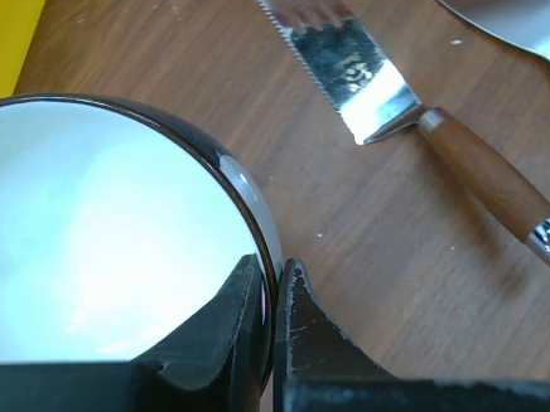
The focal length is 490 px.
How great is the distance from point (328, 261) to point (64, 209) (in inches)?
6.60

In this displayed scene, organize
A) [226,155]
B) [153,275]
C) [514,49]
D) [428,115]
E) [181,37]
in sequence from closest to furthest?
[226,155]
[153,275]
[428,115]
[514,49]
[181,37]

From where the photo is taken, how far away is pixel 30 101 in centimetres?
12.4

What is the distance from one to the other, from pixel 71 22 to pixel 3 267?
0.245m

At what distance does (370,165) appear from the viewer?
299mm

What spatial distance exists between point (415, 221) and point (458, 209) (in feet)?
0.086

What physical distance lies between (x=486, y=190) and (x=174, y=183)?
0.164m

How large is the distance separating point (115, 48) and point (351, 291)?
226 mm

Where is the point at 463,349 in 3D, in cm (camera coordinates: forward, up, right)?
(27.4, -8.1, 10.6)

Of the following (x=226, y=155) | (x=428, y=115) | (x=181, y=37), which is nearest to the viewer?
(x=226, y=155)

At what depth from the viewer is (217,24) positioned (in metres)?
0.329

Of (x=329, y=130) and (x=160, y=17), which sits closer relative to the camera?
(x=329, y=130)

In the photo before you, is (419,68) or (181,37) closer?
(419,68)

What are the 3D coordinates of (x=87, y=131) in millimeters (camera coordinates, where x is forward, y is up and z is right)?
(147, 22, -55)

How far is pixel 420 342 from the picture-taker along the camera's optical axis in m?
0.278

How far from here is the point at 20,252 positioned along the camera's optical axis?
161mm

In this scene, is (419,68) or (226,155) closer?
(226,155)

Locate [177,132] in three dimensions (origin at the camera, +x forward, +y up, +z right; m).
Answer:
(0.123, 0.018, -0.024)

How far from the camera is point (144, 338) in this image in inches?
6.41

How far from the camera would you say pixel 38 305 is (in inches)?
6.43

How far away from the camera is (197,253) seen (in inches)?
6.19

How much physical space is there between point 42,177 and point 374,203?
7.56 inches

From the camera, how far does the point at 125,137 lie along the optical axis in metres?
0.149
